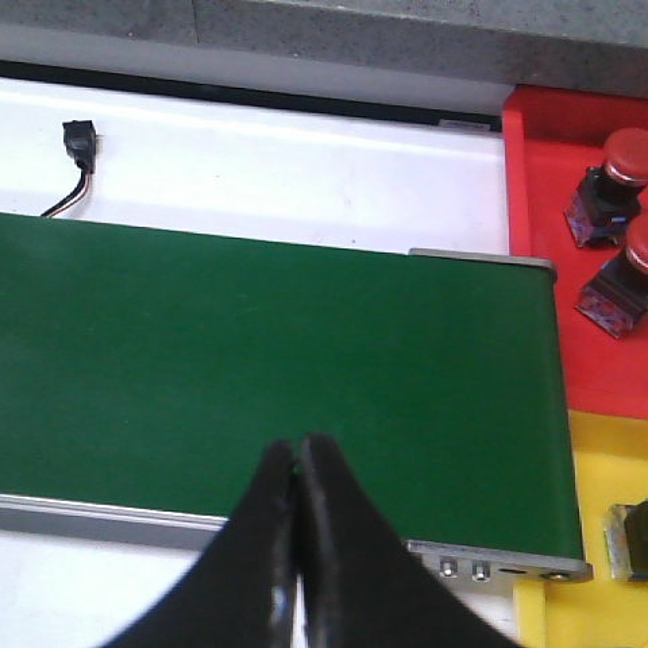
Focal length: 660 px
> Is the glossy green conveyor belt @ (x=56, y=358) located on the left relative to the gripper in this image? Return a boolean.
True
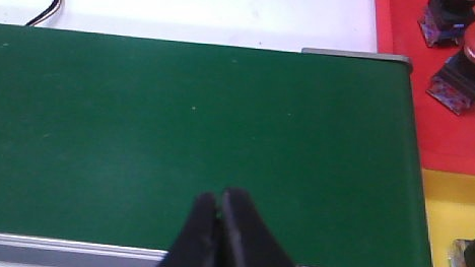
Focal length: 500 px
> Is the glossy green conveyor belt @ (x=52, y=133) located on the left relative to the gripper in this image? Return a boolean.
True
